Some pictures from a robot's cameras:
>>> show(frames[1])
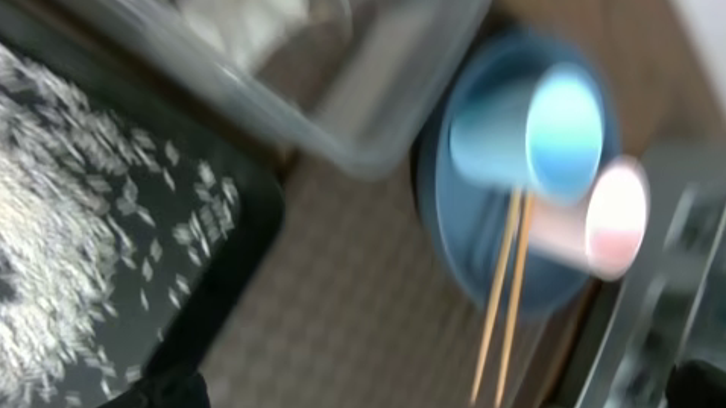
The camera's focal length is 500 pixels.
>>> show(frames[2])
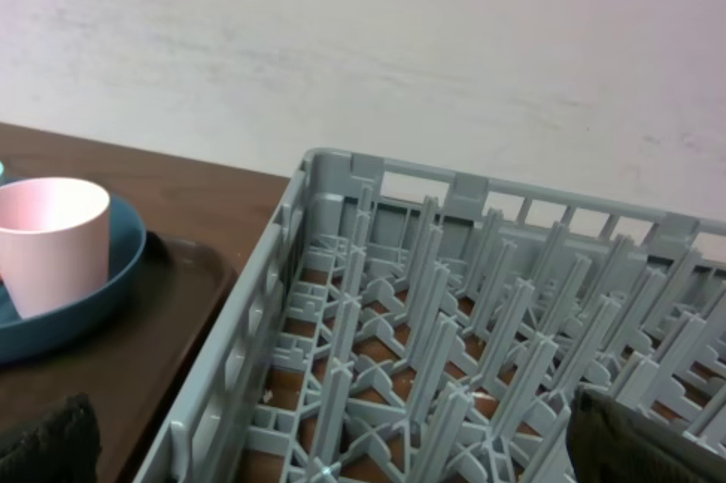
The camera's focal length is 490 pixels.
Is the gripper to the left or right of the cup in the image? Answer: right
